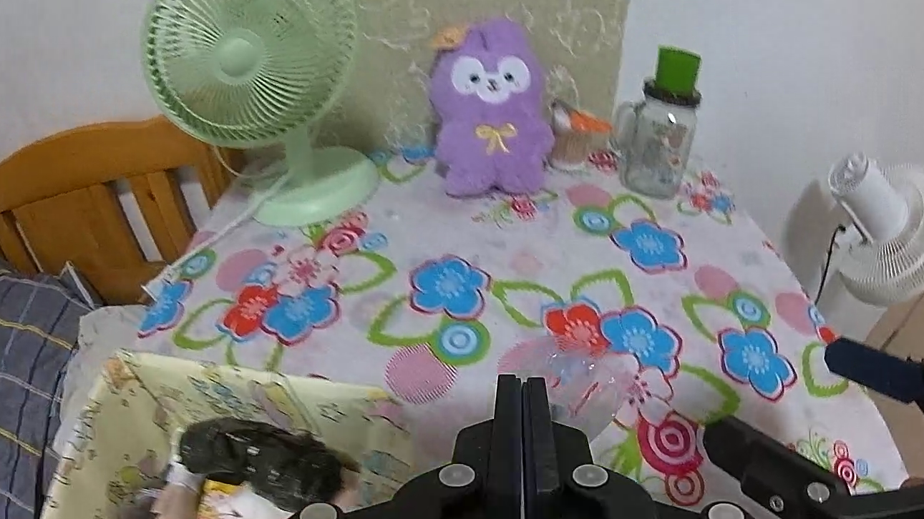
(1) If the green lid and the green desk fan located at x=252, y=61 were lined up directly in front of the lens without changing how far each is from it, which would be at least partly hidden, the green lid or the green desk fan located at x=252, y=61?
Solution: the green lid
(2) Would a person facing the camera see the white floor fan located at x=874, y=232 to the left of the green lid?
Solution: yes
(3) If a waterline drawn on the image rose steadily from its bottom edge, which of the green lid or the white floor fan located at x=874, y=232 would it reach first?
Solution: the white floor fan
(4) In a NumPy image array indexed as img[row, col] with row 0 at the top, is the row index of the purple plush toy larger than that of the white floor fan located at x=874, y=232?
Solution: no
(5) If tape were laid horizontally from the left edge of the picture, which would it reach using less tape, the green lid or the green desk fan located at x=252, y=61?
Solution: the green desk fan
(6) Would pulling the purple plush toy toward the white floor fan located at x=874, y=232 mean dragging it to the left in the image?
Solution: no
